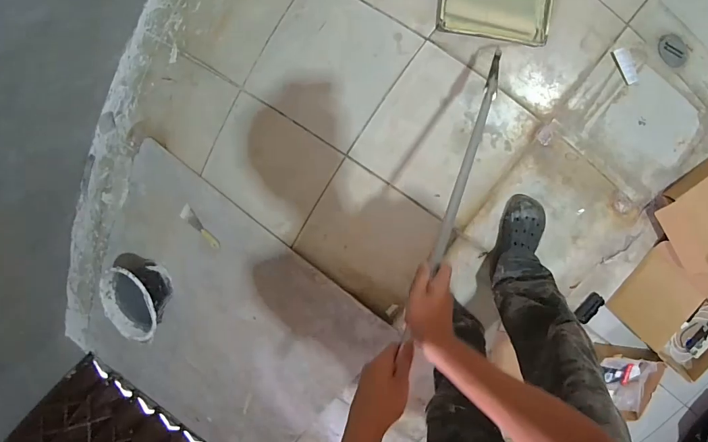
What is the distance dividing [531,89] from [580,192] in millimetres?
318

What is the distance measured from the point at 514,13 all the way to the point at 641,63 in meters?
0.370

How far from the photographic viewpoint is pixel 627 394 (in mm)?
1125

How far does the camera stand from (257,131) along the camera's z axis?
1215 mm

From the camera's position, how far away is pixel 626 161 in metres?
0.965

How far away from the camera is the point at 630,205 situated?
3.242 feet

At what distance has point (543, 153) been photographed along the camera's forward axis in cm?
103.8

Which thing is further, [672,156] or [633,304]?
[633,304]

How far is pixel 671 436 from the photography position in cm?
116.5

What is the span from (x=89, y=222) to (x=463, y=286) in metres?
1.451

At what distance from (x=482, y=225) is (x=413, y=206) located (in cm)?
20.5

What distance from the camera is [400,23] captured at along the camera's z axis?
1.014 metres

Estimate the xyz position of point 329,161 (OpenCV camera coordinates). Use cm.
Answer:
(-7.3, -17.2, 119.2)

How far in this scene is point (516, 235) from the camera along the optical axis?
105.3cm

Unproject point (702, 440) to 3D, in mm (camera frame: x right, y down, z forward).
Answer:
(1337, 820, 1008)

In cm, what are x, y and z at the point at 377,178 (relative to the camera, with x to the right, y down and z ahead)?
(6.3, -11.8, 116.1)

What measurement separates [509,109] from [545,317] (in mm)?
553

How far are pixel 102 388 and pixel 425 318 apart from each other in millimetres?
1870

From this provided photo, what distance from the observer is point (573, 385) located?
0.589m
